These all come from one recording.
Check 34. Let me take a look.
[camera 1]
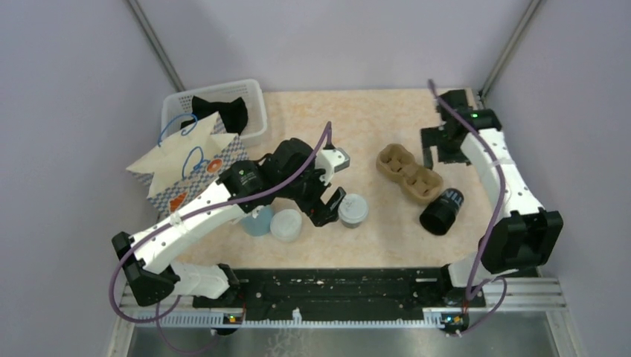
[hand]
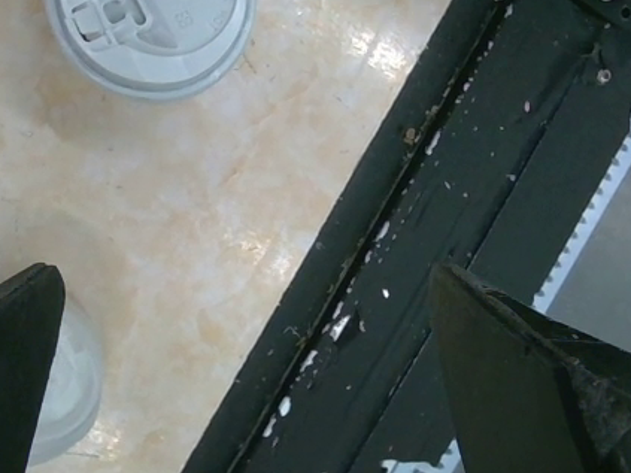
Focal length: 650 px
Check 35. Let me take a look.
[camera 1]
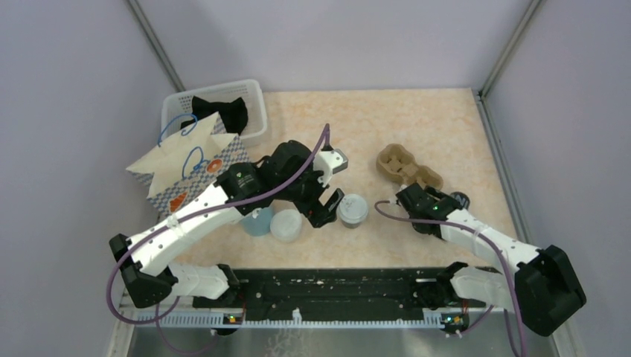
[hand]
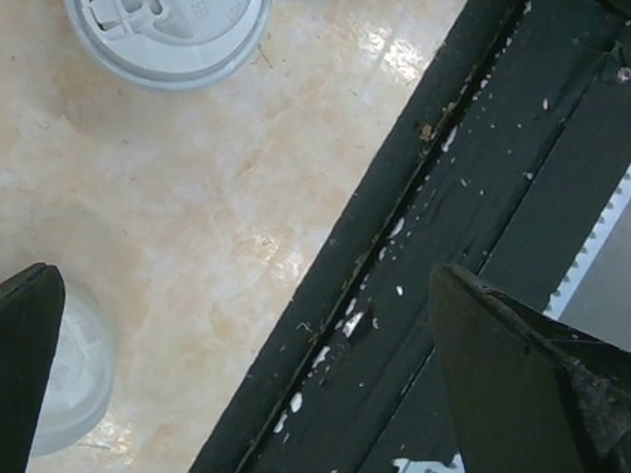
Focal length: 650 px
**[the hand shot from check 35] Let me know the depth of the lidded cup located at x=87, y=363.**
From the look of it, the lidded cup located at x=87, y=363 is 32.6 centimeters from the camera.

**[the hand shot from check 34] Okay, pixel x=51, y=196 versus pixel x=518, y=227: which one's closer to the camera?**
Pixel x=51, y=196 and pixel x=518, y=227 differ in depth, and the closer of them is pixel x=51, y=196.

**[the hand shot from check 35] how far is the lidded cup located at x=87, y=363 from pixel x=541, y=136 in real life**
Going straight from pixel x=541, y=136 to the lidded cup located at x=87, y=363 covers 30.6 centimeters.

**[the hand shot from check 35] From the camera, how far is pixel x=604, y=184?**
The camera is separated from pixel x=604, y=184 by 43.4 centimeters.

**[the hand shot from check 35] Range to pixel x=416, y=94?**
Along the camera's viewing axis, pixel x=416, y=94 is 40.8 centimeters out.

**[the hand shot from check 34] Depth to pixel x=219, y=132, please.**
Pixel x=219, y=132 has a depth from the camera of 37.4 centimeters.

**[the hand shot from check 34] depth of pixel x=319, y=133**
The distance from the camera to pixel x=319, y=133 comes out to 39.1 centimeters.

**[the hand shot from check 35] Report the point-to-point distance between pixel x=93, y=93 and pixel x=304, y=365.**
The distance of pixel x=93, y=93 from pixel x=304, y=365 is about 20.9 centimeters.

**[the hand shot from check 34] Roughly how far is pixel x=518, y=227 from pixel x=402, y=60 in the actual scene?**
Between pixel x=518, y=227 and pixel x=402, y=60, the distance is 13.1 centimeters.

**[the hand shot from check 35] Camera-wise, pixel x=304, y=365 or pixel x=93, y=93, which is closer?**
Between pixel x=304, y=365 and pixel x=93, y=93, the one that comes first in depth is pixel x=93, y=93.

